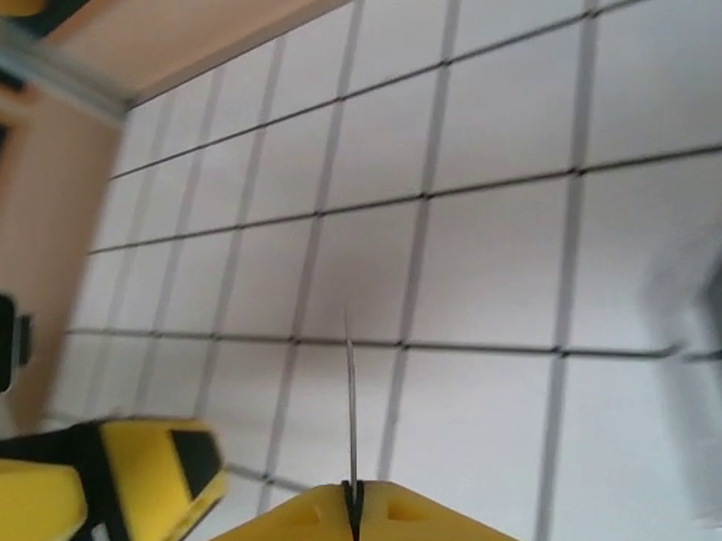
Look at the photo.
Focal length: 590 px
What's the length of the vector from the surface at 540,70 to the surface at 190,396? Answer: 367 millimeters
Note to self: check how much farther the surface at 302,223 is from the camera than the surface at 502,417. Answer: 158 millimeters
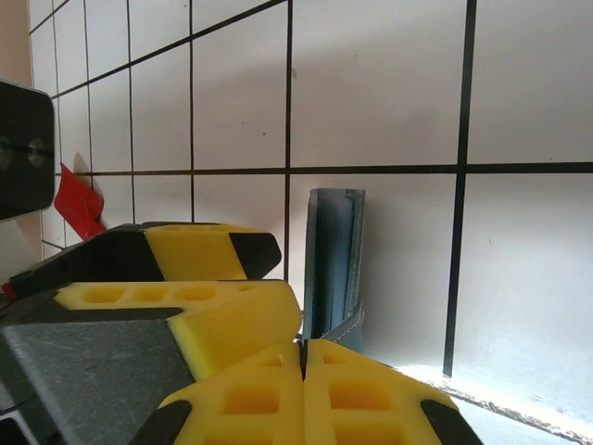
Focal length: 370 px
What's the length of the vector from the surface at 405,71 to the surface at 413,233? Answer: 75 millimeters
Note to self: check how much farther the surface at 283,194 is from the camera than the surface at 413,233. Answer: 52 millimeters
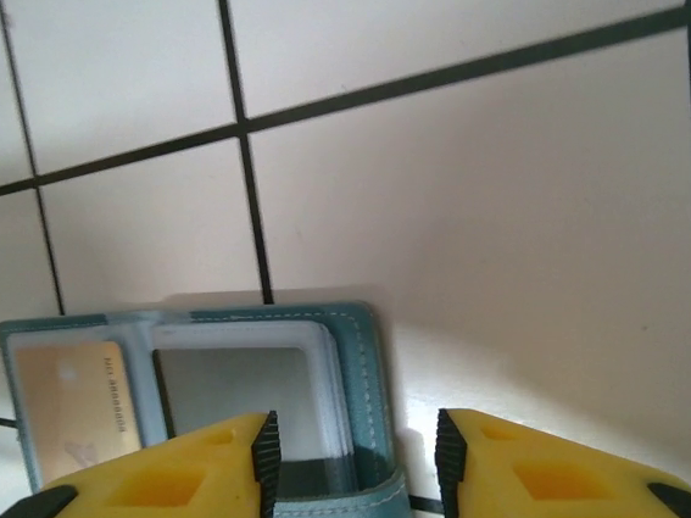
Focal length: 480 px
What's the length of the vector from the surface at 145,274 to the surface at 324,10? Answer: 98 millimeters
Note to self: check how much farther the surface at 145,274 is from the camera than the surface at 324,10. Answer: 44 millimeters
